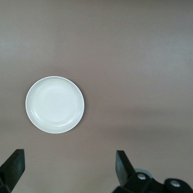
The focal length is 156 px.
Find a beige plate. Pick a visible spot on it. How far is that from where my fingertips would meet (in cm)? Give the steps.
Where the fingertips would meet: at (71, 153), depth ≈ 16.4 cm
Beige plate: at (54, 105), depth ≈ 54.5 cm
Forward = object depth − fingertip depth = 54.5 − 16.4 = 38.1 cm
Right of the fingertips ≈ -8.5 cm
Down from the fingertips ≈ -3.2 cm
Total distance = √(forward² + right² + down²) = √(38.1² + (-8.5)² + (-3.2)²) = 39.2 cm
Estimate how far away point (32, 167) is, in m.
0.59
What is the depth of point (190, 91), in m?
0.54
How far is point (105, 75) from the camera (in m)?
0.53
